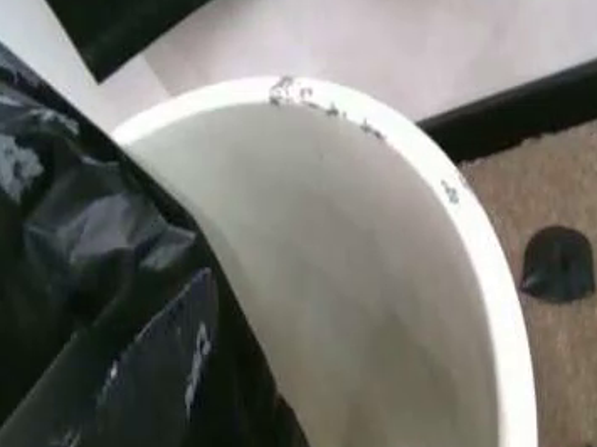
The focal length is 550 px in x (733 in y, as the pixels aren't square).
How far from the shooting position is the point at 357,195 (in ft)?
0.805

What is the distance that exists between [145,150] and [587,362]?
34.4 centimetres

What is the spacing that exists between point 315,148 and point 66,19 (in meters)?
0.246

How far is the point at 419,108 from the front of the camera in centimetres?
52.1

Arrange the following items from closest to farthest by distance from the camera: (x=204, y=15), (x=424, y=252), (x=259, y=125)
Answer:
(x=424, y=252)
(x=259, y=125)
(x=204, y=15)

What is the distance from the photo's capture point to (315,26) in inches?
18.77

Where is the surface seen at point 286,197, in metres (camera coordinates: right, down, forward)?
(-0.005, -0.009, 0.278)

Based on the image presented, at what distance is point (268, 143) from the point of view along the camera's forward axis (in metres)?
0.267

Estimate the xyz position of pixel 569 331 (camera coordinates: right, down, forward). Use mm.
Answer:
(224, 67, 423)

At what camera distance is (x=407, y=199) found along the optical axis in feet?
0.695

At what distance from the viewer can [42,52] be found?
1.631 feet

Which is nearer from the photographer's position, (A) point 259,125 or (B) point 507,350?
(B) point 507,350

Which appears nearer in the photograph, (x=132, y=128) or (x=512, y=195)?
(x=132, y=128)

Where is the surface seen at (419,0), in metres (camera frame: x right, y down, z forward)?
(0.102, -0.140, 0.460)

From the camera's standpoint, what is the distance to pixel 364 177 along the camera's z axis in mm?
234

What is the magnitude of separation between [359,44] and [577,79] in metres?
0.209

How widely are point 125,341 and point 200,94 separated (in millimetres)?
188

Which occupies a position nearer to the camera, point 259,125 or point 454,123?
point 259,125

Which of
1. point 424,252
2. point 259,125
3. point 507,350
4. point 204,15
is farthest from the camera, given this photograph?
point 204,15

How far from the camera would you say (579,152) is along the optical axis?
1.643ft

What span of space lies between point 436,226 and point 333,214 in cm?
7.6

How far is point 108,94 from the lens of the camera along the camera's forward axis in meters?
0.521

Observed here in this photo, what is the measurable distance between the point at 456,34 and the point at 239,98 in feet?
0.925
